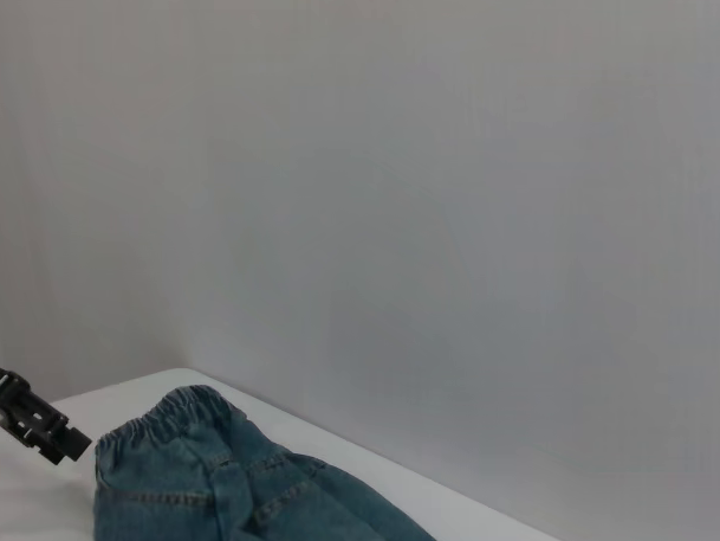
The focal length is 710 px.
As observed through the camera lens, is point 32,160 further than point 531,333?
Yes

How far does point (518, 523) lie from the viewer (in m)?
0.53

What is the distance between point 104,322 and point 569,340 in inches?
27.50

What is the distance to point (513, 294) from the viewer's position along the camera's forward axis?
0.50 metres

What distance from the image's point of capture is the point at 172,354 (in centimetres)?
87.3

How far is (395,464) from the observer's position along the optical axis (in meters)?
0.62

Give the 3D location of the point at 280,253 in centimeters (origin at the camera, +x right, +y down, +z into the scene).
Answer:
(-7.5, -1.6, 68.0)

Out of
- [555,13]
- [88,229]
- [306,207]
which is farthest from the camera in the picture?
[88,229]

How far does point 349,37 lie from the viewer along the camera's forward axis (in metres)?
0.56

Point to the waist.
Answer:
(162,420)

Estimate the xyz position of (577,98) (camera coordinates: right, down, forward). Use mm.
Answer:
(133, -105, 437)

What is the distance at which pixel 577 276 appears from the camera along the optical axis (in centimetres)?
46.2

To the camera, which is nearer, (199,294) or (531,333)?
(531,333)

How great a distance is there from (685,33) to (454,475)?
1.196 ft

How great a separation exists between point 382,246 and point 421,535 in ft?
0.72

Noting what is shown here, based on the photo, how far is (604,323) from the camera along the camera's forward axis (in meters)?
0.46

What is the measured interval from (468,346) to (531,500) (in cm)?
12.1

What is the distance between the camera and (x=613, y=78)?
1.375 feet
